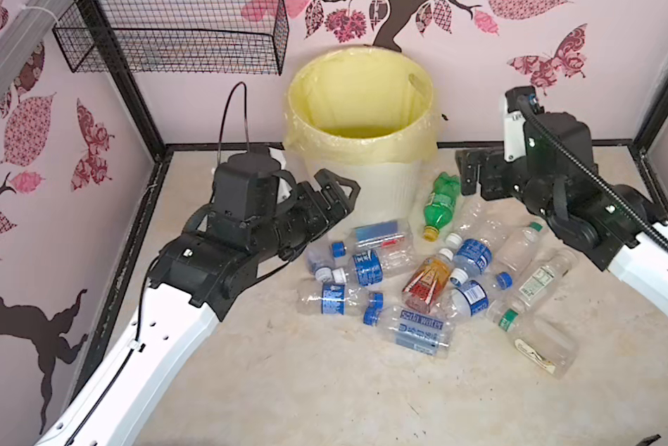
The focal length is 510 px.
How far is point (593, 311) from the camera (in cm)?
95.7
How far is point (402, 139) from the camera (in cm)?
84.5
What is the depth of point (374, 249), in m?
0.98
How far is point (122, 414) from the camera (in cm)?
41.2
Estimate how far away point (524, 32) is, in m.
1.07
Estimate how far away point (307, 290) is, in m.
0.96
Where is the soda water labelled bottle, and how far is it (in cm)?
(421, 332), 87.4 cm
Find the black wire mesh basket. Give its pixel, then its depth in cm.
(81, 57), 90.0 cm
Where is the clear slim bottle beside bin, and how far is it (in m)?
(319, 258), 1.012 m
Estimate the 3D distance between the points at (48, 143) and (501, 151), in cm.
75.1
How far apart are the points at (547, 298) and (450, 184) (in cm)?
30.6
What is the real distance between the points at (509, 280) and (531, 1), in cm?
55.1
